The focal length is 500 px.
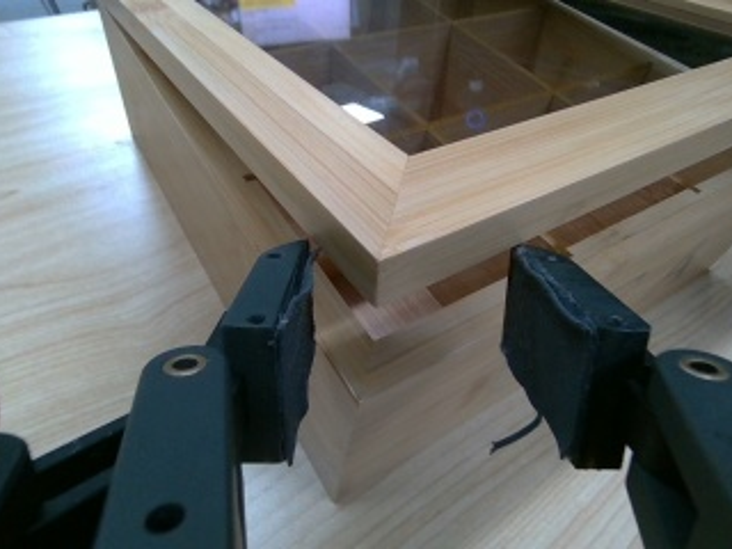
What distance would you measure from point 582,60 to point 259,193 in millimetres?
205

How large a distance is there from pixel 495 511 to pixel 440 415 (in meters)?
0.042

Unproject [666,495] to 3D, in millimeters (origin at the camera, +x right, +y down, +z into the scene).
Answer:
(37, 27, 61)

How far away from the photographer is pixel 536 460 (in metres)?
0.183

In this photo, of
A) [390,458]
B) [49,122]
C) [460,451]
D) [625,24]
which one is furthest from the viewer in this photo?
[49,122]

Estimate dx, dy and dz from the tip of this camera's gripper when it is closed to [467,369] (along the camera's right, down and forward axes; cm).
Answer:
(2.0, 2.5, 2.8)

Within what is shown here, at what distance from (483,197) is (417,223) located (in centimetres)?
1.5

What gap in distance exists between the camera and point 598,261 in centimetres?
14.8

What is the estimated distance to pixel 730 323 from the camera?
0.241 metres

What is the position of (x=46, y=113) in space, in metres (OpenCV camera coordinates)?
(-0.184, -0.093, 0.283)

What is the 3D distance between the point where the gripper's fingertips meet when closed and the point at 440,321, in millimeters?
12

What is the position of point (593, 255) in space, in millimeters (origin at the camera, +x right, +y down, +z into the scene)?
(66, -6, 145)

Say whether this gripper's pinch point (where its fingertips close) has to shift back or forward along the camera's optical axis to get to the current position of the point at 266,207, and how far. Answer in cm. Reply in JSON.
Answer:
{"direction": "forward", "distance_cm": 2.4}

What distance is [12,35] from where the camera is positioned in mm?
333

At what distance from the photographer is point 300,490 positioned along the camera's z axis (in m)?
0.166

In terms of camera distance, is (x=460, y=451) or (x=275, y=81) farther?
(x=460, y=451)

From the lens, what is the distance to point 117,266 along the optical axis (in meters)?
0.217

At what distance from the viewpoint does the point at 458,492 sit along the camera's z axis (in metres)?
0.172

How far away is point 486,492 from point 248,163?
0.451 feet

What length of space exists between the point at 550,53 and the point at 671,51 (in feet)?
0.208

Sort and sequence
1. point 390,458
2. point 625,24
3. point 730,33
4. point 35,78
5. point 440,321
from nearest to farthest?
point 440,321, point 390,458, point 730,33, point 625,24, point 35,78

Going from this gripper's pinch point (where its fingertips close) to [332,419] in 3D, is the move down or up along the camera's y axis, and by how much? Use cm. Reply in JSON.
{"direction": "down", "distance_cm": 3.6}

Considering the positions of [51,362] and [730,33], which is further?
[730,33]

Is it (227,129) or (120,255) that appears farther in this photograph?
(120,255)

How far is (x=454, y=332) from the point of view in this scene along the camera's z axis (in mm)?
116

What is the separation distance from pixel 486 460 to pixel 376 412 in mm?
80

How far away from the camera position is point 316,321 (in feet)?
0.374
